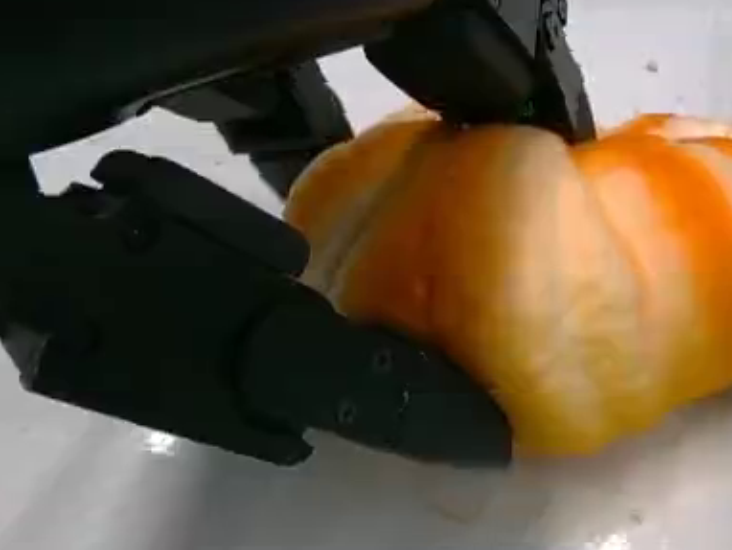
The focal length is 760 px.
A string stretched from point (x=370, y=345) to point (x=579, y=518) would measure 6 centimeters.
A string stretched from the roll at (x=596, y=265) to point (x=711, y=18) would measure 16 centimeters.
A string stretched from point (x=537, y=194) to point (x=545, y=393) would measure 3 centimeters.
Point (x=545, y=393) appears at a camera distance of 11 centimeters.
